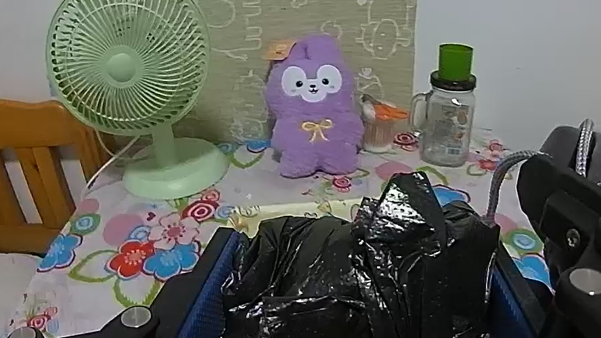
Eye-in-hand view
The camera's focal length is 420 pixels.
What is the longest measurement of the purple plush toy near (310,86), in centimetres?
21.4 centimetres

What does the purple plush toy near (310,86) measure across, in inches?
5.0 inches

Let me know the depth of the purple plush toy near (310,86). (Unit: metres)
0.616 metres

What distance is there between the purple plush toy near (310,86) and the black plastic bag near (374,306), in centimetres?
54.9 centimetres

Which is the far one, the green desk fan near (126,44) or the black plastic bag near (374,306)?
the green desk fan

